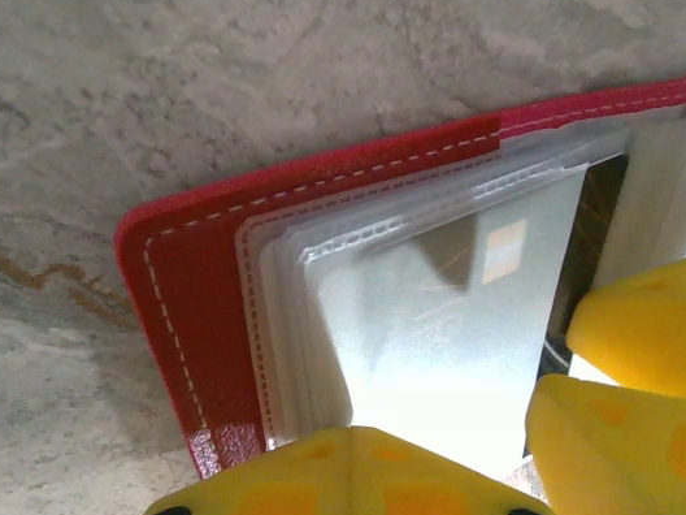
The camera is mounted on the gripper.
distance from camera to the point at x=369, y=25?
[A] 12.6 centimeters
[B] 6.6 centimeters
[B]
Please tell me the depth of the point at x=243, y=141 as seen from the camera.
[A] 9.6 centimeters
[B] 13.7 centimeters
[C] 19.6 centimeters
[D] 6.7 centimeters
[D]
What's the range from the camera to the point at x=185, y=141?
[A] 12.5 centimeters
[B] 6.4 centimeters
[B]
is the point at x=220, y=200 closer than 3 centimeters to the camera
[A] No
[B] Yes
[A]
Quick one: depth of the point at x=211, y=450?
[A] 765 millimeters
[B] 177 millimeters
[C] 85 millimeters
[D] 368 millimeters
[C]
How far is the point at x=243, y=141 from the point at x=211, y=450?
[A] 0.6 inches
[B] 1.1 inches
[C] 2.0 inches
[C]
